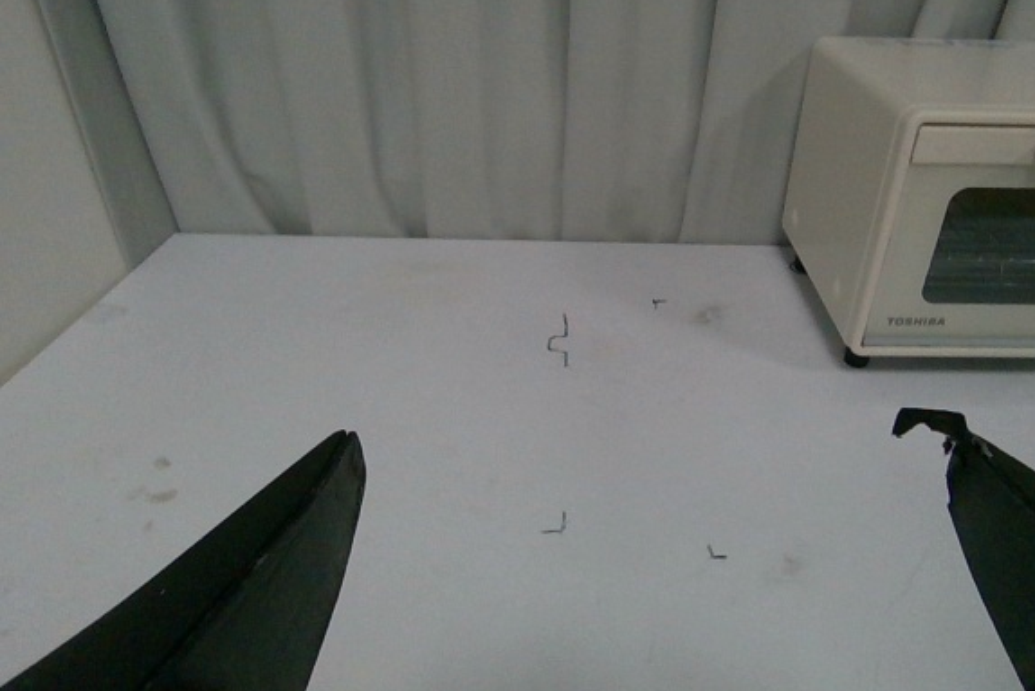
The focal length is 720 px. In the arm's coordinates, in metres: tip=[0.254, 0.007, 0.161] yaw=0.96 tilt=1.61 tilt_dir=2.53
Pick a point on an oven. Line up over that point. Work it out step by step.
Oven: at (974, 202)
Where the gripper would land: below the picture
Error right in the picture ≈ 0.247 m
Error up in the picture ≈ 0.343 m
Picture right, in the arm's axes = (cos(yaw), sin(yaw)) = (cos(0.96), sin(0.96)) = (0.574, 0.819)
Picture up, in the arm's axes = (-sin(yaw), cos(yaw)) = (-0.819, 0.574)
Move = error right · picture right + error up · picture up = 0.247 · (0.574, 0.819) + 0.343 · (-0.819, 0.574) = (-0.139, 0.399) m
Target = tip + move = (0.254, 0.007) + (-0.139, 0.399) = (0.115, 0.406) m
Distance to move = √((-0.139)² + 0.399²) = 0.423 m
Lined up before moving (within 0.02 m)? 0.423 ≥ 0.02, so no
